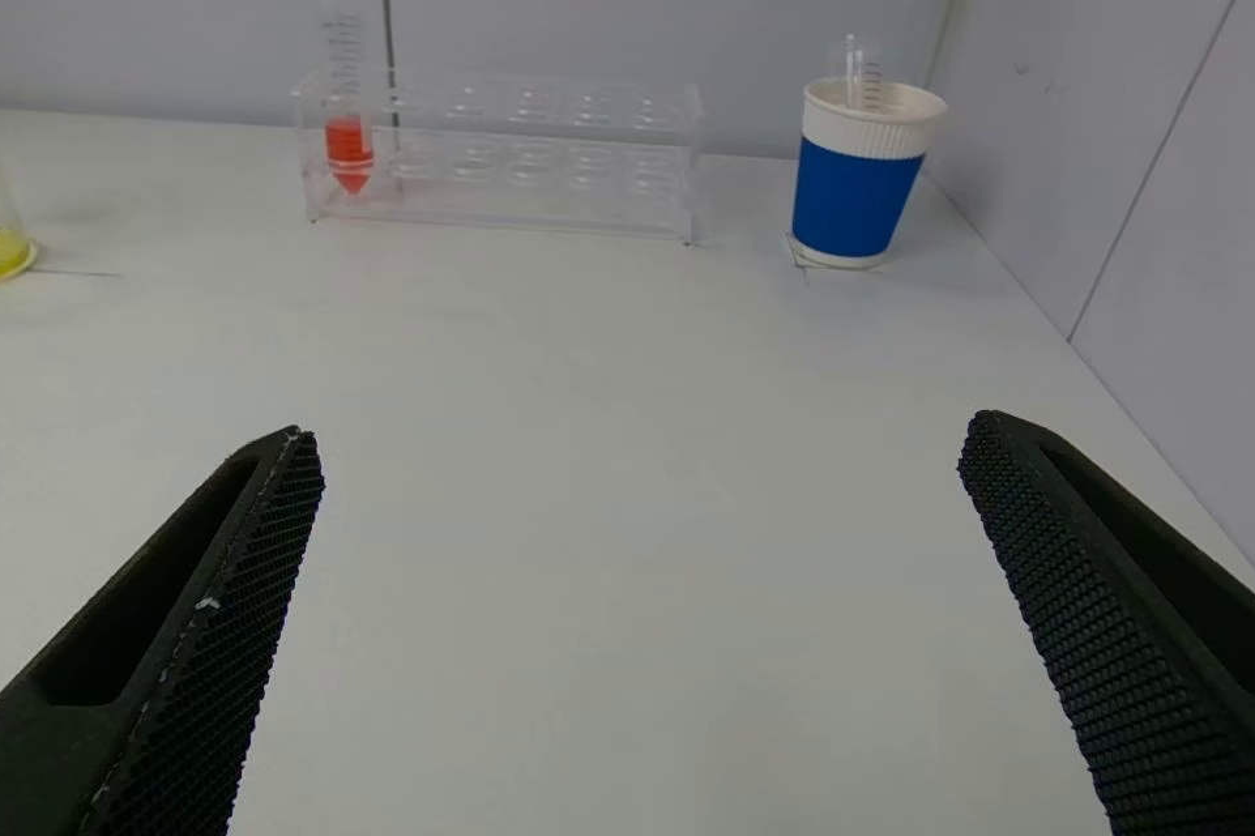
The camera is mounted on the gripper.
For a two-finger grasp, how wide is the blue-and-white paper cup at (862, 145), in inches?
Roughly 2.5 inches.
